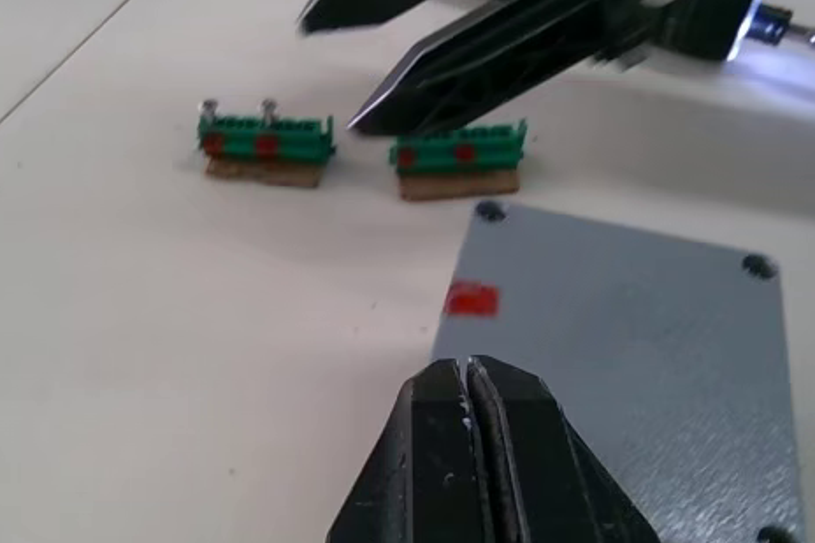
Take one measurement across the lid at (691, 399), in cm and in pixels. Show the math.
Actual size ≈ 8.9 cm
Edges: (500, 203), (806, 516)
Size in the image = √((806 - 500)² + (516 - 203)²) = 438 px
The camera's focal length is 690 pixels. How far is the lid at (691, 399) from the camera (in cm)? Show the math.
Distance from the camera = focal length · actual size / size in the image = 690 · 8.9 / 438 = 14.0 cm
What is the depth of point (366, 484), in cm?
7.1
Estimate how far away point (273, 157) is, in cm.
24.5
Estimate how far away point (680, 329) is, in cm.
14.6
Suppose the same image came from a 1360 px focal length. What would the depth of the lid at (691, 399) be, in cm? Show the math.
Distance from the camera = focal length · actual size / size in the image = 1360 · 8.9 / 438 = 27.6 cm
